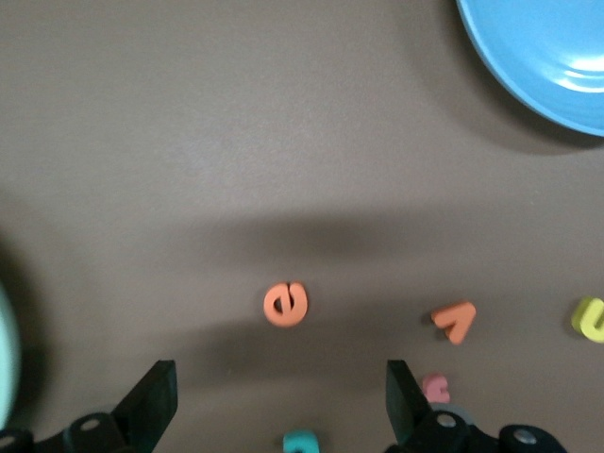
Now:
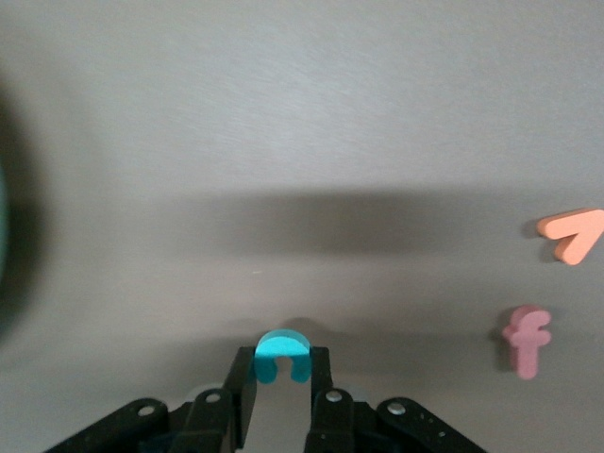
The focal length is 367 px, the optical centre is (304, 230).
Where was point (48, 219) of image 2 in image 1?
[56, 345]
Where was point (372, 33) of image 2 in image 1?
[300, 194]
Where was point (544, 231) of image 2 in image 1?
[435, 321]
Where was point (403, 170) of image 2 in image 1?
[332, 286]
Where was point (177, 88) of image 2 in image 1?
[159, 239]
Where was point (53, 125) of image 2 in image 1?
[59, 272]
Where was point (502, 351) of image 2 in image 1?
hidden
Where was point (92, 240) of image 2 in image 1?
[93, 358]
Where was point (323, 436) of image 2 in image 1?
on the gripper
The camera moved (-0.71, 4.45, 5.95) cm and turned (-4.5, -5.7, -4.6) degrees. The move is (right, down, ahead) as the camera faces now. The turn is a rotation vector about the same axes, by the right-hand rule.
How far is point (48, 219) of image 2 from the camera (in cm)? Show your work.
In image 1: (56, 345)
Lens distortion: small
Corrected for the turn = (56, 345) rotated by (4.5, 5.7, 4.6) degrees = (103, 291)
Parallax in y = 291 − 219 = 72 px
Pixels from centre = 291 − 230 = 61 px
Depth = (focal length × move down − pixels from centre × move ahead) ÷ parallax = (367 × 4.45 − 61 × 5.95) ÷ 72 = (1633.15 − 362.95) ÷ 72 = 1270.2 ÷ 72 = 17.6 cm
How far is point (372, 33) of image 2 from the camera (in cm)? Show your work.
In image 1: (300, 194)
Lens distortion: small
Corrected for the turn = (300, 194) rotated by (4.5, 5.7, 4.6) degrees = (341, 166)
Parallax in y = 166 − 33 = 133 px
Pixels from centre = 166 − 230 = -64 px
Depth = (focal length × move down − pixels from centre × move ahead) ÷ parallax = (367 × 4.45 − (-64) × 5.95) ÷ 133 = (1633.15 − (-380.8)) ÷ 133 = 2013.95 ÷ 133 = 15.1 cm
